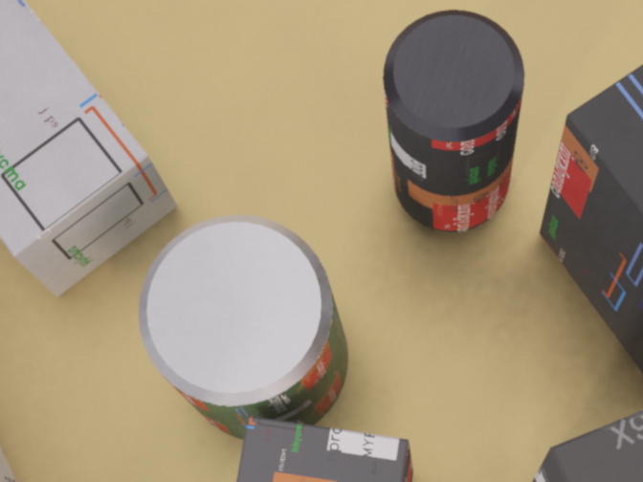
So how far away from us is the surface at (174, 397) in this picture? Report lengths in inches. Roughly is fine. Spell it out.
twenty-seven inches
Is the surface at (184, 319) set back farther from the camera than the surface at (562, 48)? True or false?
false
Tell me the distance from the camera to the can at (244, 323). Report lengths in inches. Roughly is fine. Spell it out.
twenty-two inches
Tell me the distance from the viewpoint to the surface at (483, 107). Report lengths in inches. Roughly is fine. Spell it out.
twenty-two inches
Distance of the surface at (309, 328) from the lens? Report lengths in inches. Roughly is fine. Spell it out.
twenty-two inches
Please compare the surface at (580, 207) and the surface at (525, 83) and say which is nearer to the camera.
the surface at (580, 207)
